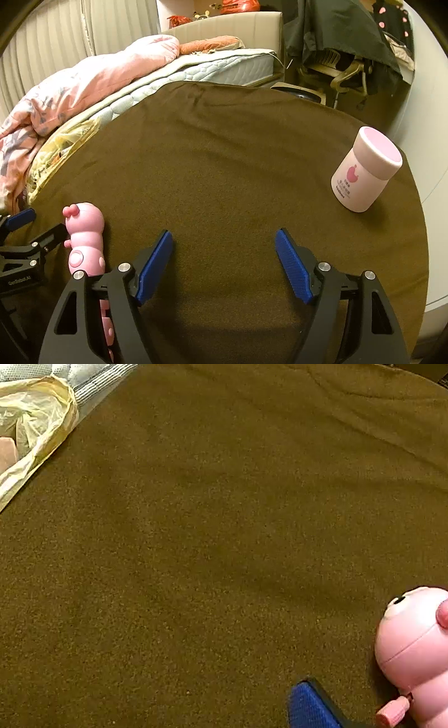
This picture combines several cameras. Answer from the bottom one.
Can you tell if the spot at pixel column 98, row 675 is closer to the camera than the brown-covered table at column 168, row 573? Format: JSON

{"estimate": true}

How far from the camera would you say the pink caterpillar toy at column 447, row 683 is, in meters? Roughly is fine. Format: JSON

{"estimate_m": 0.10}

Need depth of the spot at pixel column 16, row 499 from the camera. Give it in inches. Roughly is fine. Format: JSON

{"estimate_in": 6}

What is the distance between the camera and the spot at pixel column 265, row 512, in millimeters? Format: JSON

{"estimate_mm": 173}

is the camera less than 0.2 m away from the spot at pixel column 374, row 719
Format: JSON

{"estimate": true}

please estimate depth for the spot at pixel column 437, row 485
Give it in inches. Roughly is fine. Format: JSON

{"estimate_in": 9}

